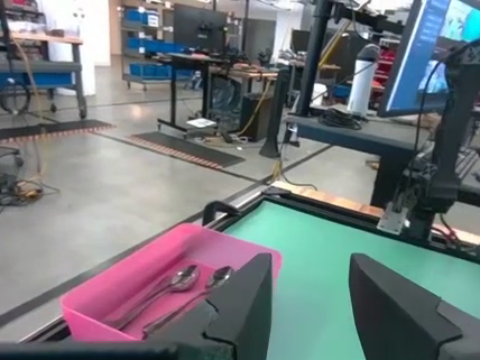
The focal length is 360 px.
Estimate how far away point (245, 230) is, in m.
0.77
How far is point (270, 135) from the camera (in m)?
4.51
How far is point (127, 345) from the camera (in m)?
0.04
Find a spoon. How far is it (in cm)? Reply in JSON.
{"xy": [182, 282], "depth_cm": 55.4}
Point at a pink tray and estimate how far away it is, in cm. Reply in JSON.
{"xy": [94, 303], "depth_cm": 45.7}
